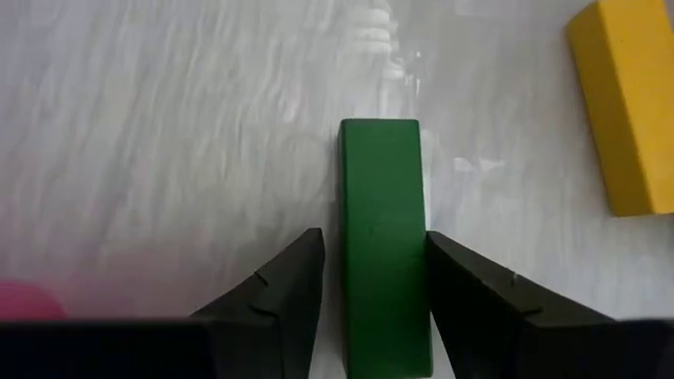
<question>To separate the yellow block at pixel x=629, y=115 from the green long block at pixel x=381, y=238 by inserting the gripper between them, on which side of the yellow block at pixel x=629, y=115 does it enter in the image, right or left?
[A] left [B] right</question>
<answer>A</answer>
<question>Would 'it's to the left of the yellow block at pixel x=629, y=115' be a correct hint for locating the green long block at pixel x=381, y=238 in this photo?
[A] no [B] yes</question>
<answer>B</answer>
